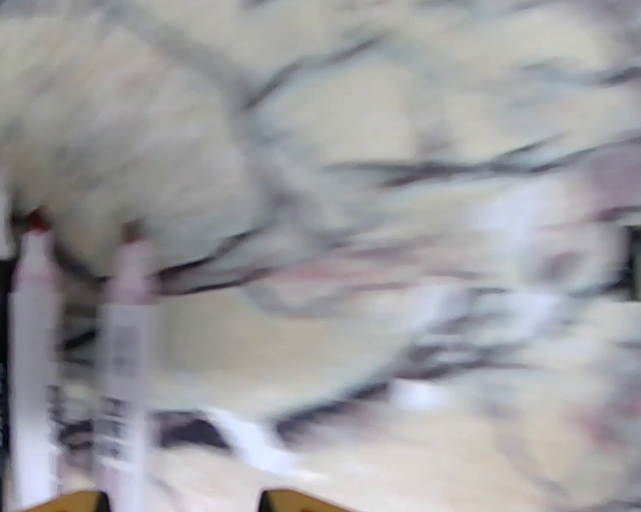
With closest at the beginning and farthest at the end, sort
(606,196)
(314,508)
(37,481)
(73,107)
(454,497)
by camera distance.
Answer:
(314,508) < (37,481) < (73,107) < (454,497) < (606,196)

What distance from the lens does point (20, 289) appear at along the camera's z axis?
0.146 metres

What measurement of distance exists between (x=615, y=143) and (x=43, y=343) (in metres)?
0.235

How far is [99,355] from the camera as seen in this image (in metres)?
0.163

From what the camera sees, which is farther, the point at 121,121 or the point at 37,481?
the point at 121,121

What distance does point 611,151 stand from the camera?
0.718 feet

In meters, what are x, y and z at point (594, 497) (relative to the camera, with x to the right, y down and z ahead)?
(0.126, 0.103, 0.206)

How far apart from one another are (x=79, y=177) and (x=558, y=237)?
17.5 centimetres

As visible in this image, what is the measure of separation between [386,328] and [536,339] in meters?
0.063

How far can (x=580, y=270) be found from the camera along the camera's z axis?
209 mm

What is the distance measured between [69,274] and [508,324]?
0.495 ft

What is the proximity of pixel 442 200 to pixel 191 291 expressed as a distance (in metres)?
0.090

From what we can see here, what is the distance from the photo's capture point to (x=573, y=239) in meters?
0.209

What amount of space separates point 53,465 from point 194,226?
8.5cm

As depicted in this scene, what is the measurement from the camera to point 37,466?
0.465 ft

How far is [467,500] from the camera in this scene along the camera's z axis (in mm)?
190

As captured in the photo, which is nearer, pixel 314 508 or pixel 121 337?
pixel 314 508

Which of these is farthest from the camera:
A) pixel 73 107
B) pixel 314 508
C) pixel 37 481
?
pixel 73 107

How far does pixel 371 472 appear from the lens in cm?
18.1

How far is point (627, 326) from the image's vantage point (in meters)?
0.214

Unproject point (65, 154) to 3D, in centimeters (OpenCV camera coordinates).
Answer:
(-7.9, -3.2, 16.4)

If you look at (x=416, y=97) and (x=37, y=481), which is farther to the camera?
(x=416, y=97)

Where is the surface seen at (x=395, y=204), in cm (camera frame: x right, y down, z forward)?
(2.5, -1.7, 19.0)
